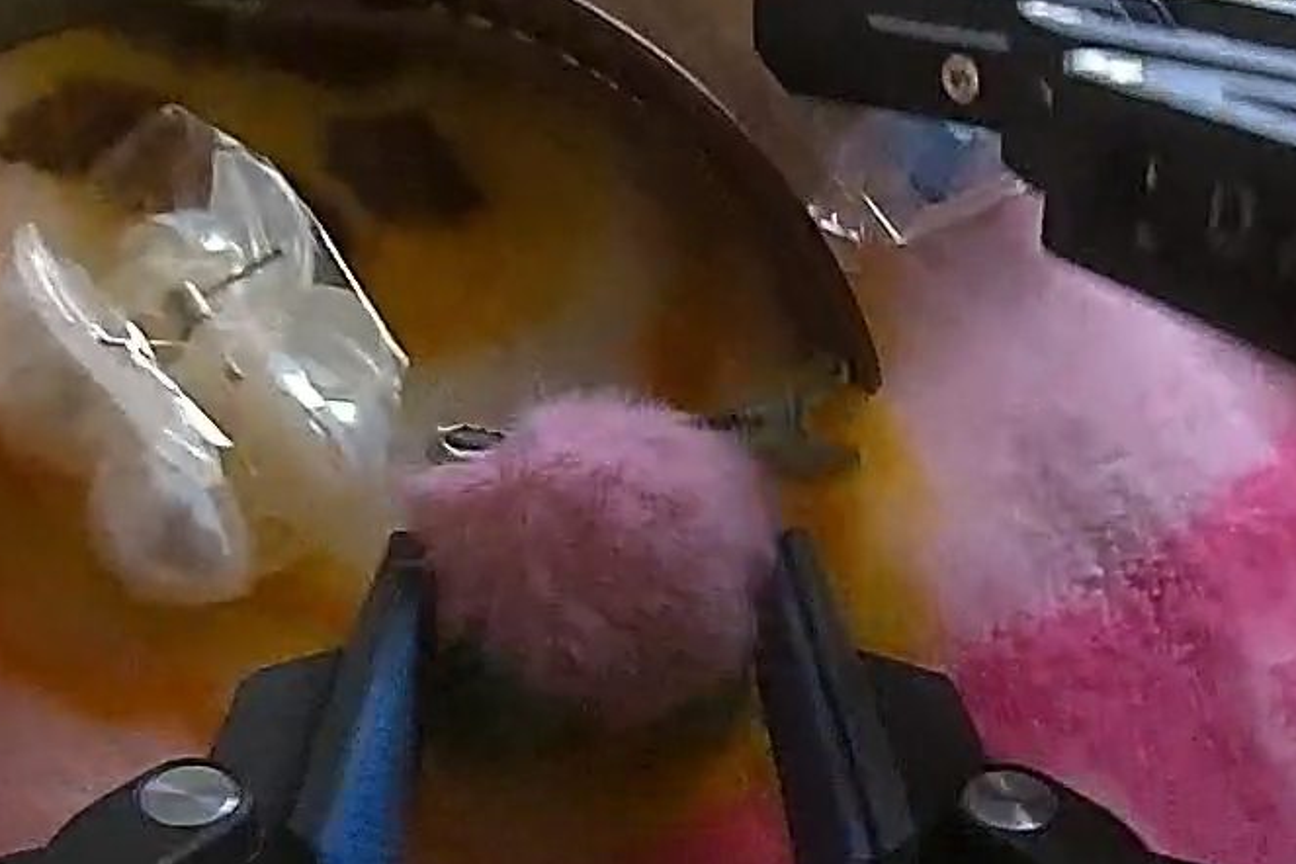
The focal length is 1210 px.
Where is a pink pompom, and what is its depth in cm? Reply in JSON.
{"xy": [610, 542], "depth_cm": 10.6}
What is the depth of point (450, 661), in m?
0.11
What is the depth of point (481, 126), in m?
0.17
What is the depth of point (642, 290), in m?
0.16
